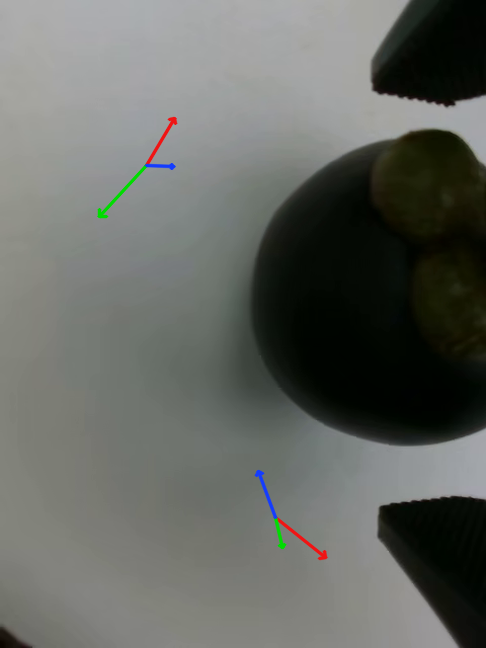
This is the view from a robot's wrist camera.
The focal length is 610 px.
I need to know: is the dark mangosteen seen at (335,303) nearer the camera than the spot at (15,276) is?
yes
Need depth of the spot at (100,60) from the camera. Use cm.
~13.7 centimeters
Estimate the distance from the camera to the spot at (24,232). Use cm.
~13.6 centimeters
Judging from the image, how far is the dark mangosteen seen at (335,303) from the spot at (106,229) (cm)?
~5.9 centimeters
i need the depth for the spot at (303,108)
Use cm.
~14.8 centimeters
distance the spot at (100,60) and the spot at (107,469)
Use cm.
~9.2 centimeters
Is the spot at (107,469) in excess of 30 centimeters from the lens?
no
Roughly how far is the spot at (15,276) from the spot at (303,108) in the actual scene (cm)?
~7.7 centimeters
